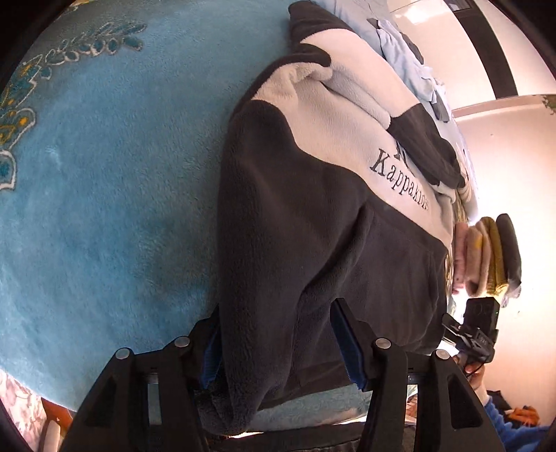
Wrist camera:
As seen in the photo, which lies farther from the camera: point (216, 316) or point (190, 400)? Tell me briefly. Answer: I think point (216, 316).
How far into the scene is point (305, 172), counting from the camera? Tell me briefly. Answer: Around 5.0 inches.
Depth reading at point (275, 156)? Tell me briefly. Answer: Looks like 4.4 inches.
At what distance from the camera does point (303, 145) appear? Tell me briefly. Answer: Maybe 5.2 inches.
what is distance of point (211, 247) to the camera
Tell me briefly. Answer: Somewhere near 4.3 inches.
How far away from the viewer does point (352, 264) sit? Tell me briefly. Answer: 5.6 inches.
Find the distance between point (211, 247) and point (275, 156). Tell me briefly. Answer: Estimated: 2.4 inches.
